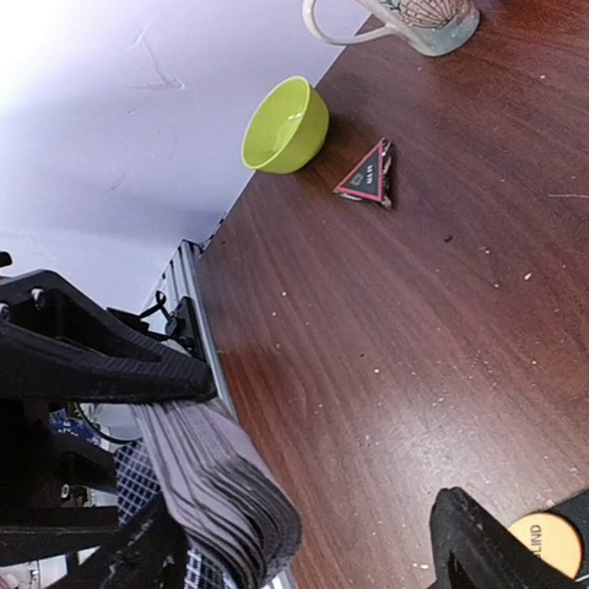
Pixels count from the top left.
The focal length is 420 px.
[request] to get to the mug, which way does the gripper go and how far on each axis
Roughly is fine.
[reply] right: 11 cm, up: 18 cm, forward: 29 cm
